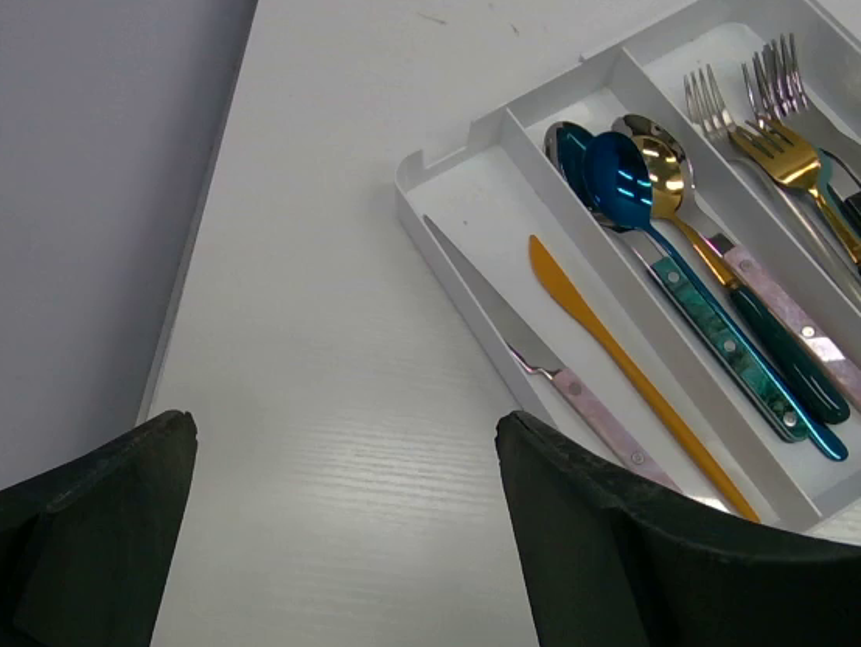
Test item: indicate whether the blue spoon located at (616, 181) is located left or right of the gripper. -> right
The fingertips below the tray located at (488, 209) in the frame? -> yes
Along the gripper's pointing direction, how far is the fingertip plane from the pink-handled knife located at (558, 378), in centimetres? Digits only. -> 11.1
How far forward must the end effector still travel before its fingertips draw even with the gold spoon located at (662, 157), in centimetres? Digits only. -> 21.2
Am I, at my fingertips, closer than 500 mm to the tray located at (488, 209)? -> yes
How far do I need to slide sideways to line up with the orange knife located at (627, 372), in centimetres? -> right 14.4
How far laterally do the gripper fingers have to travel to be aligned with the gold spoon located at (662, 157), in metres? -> right 0.170
